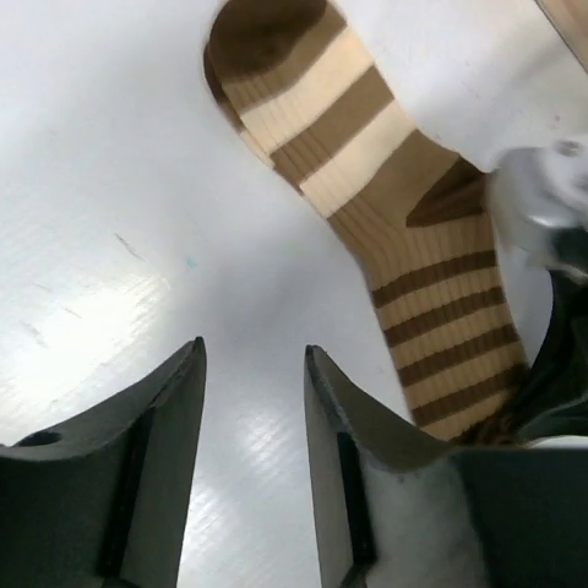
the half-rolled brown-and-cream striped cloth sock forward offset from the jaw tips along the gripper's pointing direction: 164 mm.
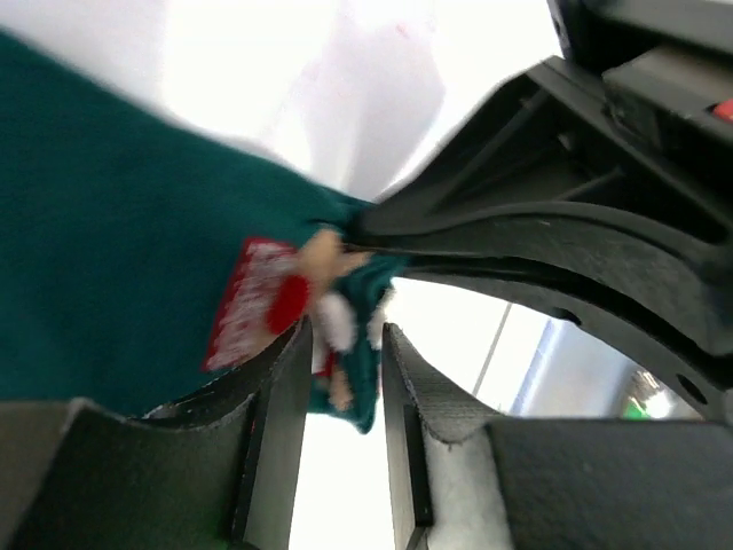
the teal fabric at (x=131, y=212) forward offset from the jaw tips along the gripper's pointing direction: 6 mm.
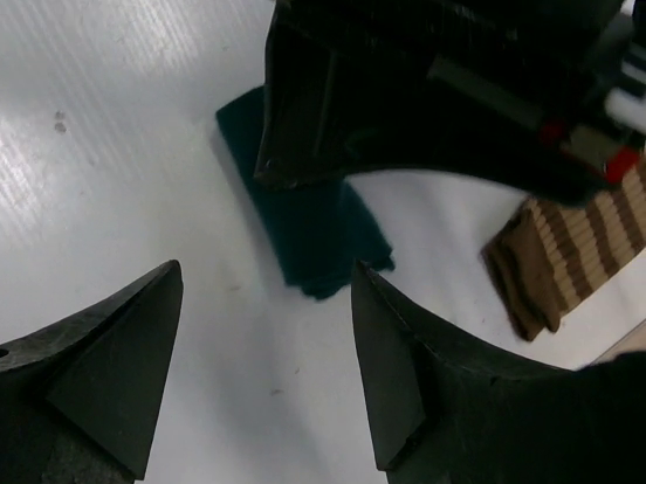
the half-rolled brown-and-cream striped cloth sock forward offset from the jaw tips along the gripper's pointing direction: 72 mm.
